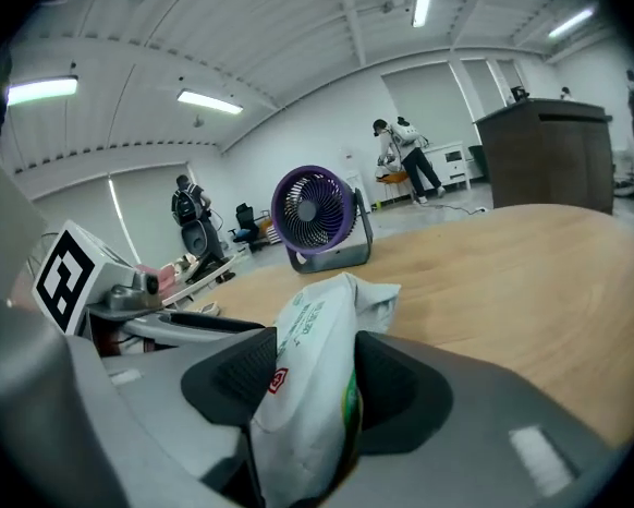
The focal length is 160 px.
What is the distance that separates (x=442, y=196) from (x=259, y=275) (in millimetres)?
2899

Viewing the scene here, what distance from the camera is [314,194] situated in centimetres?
26.8

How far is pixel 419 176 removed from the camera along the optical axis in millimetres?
2259

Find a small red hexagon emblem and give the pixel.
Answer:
[278,381]

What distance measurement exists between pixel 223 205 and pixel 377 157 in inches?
139.19

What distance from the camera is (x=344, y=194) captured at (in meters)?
0.237

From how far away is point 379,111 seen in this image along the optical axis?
233.7 cm

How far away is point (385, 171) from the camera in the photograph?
2.511 meters

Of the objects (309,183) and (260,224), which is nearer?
(309,183)

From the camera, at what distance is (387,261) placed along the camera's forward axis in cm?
25.0

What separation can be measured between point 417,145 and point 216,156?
173.50 inches

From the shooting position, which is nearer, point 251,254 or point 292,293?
point 292,293

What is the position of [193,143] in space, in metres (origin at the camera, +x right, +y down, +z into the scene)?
(-2.794, -2.485, 2.762)

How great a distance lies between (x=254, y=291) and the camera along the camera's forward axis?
33.7cm

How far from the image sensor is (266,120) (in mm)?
2970

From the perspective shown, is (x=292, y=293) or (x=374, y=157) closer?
(x=292, y=293)

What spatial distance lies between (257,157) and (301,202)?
13.191 feet

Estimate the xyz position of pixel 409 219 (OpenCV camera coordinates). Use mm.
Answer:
(1092, -405, 1781)
